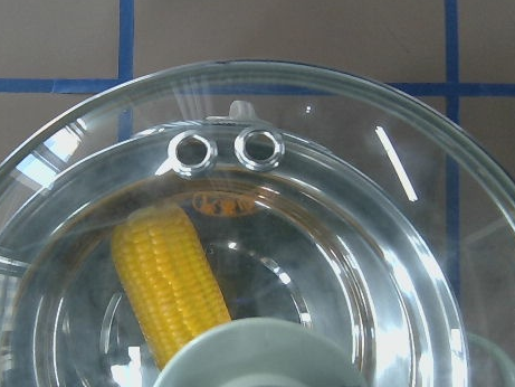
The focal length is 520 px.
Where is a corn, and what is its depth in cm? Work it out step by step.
Location: (170, 286)
Edge pixels: (129, 297), (208, 264)
Size in the image = sqrt((208 - 129)**2 + (297 - 264)**2) = 86 px
Physical size ~ 4.5 cm
Depth = focal length * physical size / size in the image = 520 * 4.5 / 86 = 27.2 cm
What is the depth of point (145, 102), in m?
0.21
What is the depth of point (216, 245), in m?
0.28
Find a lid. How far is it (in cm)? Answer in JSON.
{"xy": [346, 215], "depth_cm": 24.2}
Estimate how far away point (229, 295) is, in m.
0.28
